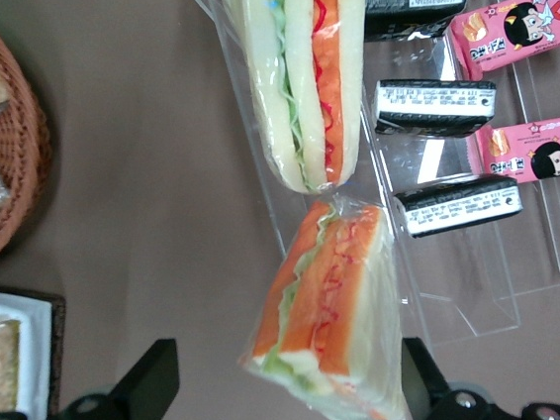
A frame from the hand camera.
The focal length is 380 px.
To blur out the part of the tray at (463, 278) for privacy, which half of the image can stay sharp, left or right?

left

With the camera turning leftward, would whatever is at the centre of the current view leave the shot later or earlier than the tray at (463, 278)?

later

